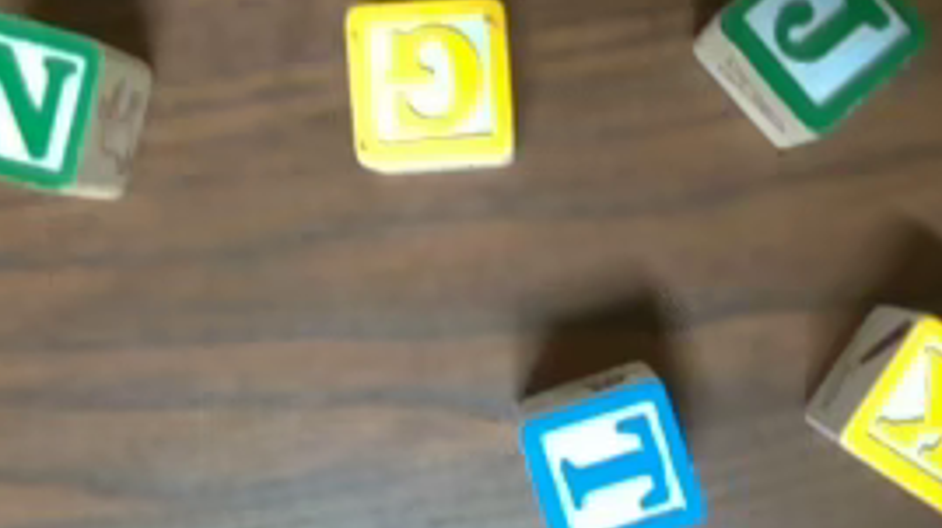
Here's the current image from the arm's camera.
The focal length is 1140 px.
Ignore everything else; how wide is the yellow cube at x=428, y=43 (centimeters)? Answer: about 3.0 centimeters
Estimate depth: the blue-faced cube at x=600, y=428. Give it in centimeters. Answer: about 22.0 centimeters
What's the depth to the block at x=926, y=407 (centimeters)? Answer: about 22.0 centimeters
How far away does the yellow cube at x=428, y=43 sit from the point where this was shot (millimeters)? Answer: about 214 millimeters
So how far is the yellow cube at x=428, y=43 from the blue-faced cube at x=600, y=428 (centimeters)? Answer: about 8.0 centimeters
